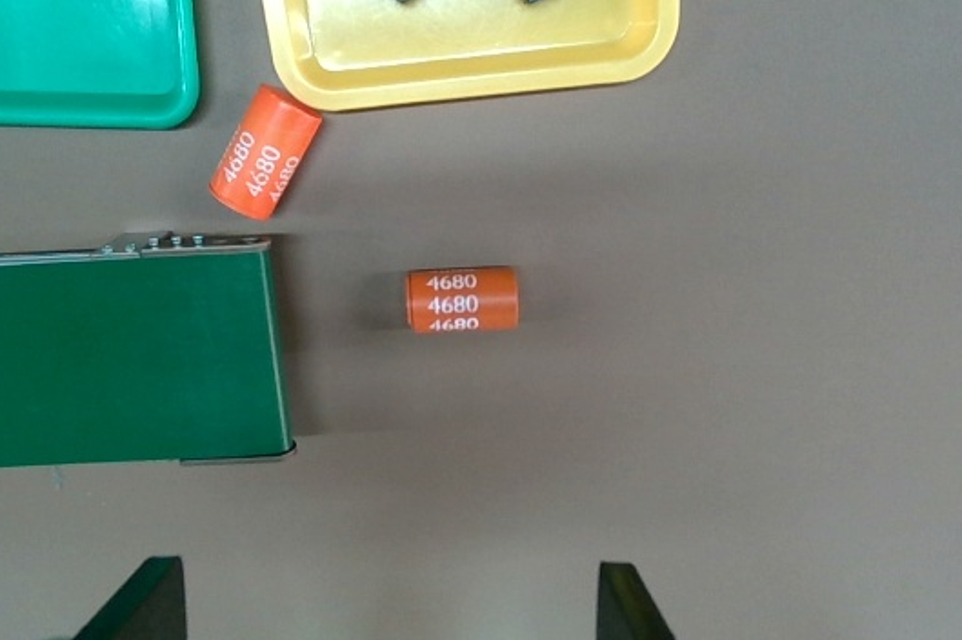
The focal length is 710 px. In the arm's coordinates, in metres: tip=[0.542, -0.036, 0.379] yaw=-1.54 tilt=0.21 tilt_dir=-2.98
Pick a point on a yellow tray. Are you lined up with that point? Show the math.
Yellow tray: pixel (353, 48)
Spot straight below the gripper: (410, 242)
Error right in the picture: about -0.035 m
Error up in the picture: about 0.136 m
Picture right, in the arm's axes = (cos(yaw), sin(yaw)) = (cos(-1.54), sin(-1.54)) = (0.031, -1.000)
Picture up, in the arm's axes = (-sin(yaw), cos(yaw)) = (1.000, 0.031)
Move = error right * picture right + error up * picture up = -0.035 * (0.031, -1.000) + 0.136 * (1.000, 0.031) = (0.135, 0.039) m
Goal = tip + move = (0.542, -0.036) + (0.135, 0.039) = (0.677, 0.003) m
Distance to move = sqrt(0.135^2 + 0.039^2) = 0.141 m
Lined up (within 0.02 m)? 0.141 >= 0.02, so no
